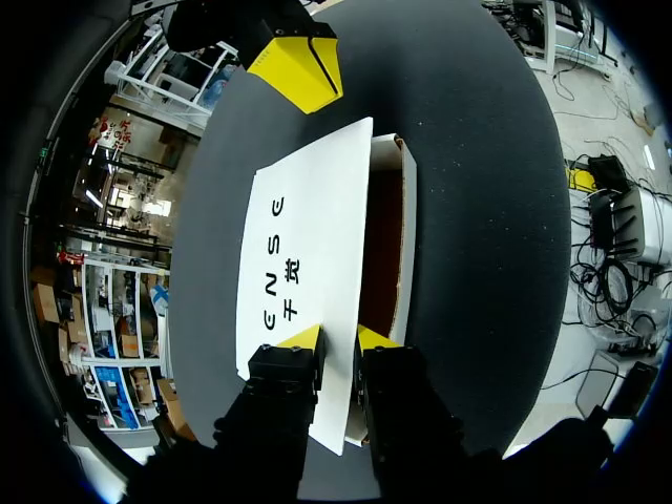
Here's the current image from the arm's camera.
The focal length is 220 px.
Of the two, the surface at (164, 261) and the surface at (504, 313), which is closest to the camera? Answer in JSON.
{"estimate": "surface at (504, 313)"}
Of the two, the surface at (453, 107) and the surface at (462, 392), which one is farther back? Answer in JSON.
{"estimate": "surface at (453, 107)"}
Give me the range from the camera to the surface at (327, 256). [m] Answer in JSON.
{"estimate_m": 0.113}
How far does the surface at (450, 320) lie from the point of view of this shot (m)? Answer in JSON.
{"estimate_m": 0.122}
